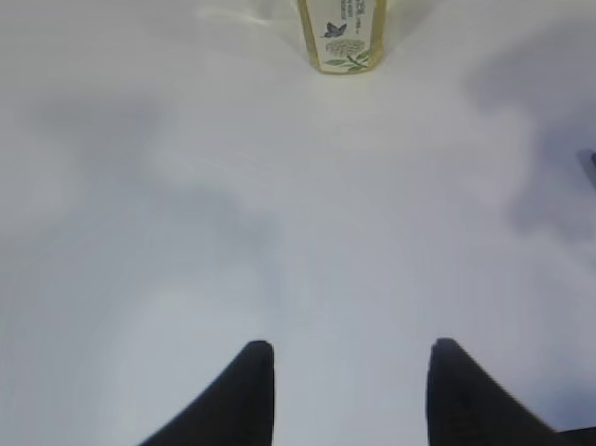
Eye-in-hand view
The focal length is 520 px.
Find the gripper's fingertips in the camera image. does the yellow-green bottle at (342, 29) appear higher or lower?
The yellow-green bottle at (342, 29) is higher in the camera image.
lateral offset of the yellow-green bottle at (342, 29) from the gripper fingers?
My estimate is 0.3 centimeters left.
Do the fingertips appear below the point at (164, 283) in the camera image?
Yes.
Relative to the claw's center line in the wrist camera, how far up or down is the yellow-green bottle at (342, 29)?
Target offset 7.7 centimeters up.
